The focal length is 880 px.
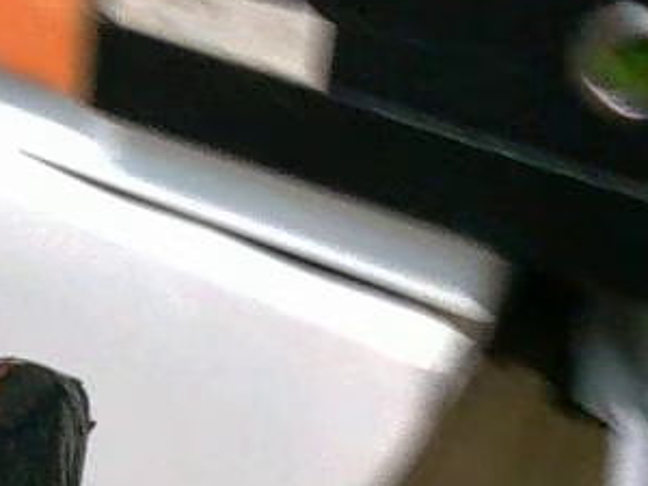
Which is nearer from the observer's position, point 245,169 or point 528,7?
point 528,7

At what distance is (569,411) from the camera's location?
30.6cm

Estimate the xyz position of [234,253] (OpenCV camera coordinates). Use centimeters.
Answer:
(-3.1, 0.4, 30.0)

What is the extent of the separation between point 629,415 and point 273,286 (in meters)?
0.120

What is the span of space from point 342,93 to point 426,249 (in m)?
0.060

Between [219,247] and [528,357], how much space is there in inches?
4.79

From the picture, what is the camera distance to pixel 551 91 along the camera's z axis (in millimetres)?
249

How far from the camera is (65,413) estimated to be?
3.47 inches

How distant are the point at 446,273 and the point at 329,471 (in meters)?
0.080

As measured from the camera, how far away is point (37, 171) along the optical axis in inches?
12.65

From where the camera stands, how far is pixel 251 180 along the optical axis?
0.303 meters

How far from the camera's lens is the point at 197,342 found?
0.992 feet

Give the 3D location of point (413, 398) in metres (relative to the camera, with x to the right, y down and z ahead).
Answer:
(0.029, 0.051, 0.282)

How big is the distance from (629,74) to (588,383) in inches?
4.06

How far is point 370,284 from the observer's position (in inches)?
11.76

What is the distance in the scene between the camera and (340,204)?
0.970 feet

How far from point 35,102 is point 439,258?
0.523ft

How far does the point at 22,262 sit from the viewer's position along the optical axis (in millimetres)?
320

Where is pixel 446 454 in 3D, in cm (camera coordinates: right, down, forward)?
(3.8, 6.7, 26.9)

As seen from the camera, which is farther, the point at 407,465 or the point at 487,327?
the point at 487,327

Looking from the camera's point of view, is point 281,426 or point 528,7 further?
point 281,426
